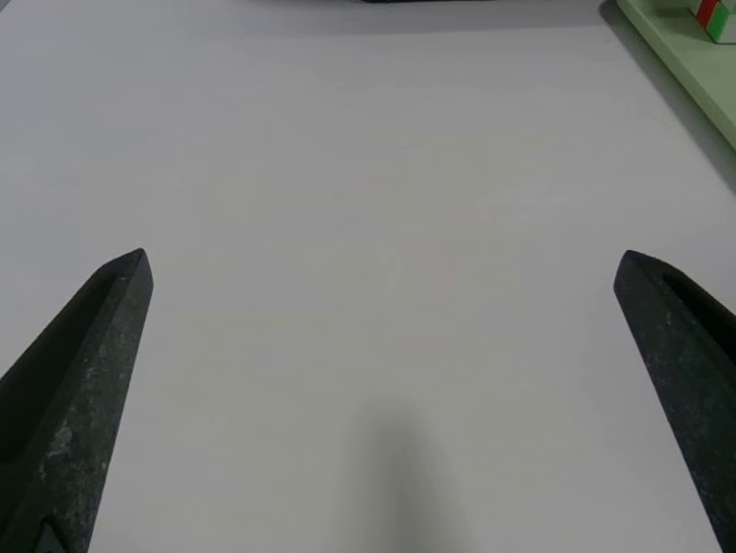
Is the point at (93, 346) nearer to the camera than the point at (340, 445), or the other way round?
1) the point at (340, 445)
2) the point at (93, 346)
2
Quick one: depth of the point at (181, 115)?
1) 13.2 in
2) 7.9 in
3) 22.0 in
1
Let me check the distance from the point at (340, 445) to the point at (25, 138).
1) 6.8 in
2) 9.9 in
2
